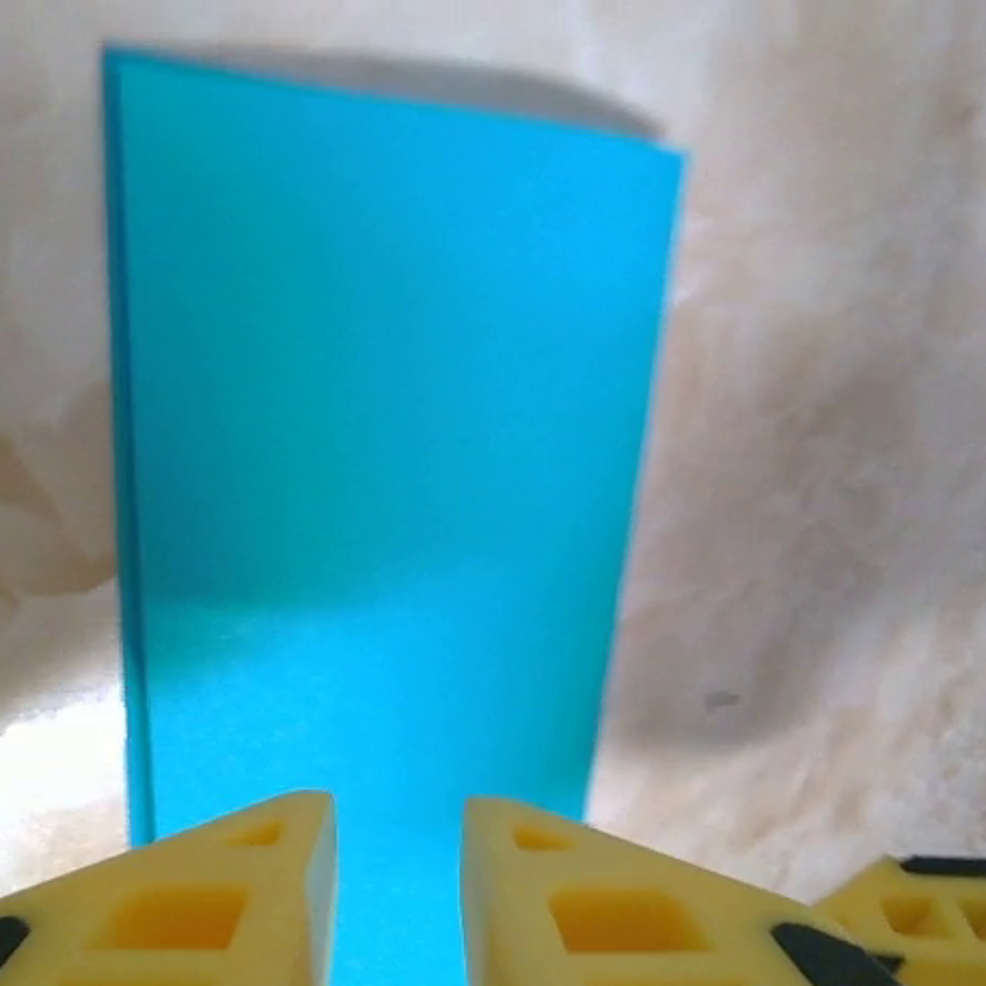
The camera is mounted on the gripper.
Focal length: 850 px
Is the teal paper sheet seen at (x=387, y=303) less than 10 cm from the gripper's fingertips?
yep
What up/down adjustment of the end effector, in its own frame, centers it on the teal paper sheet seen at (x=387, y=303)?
up 4.8 cm
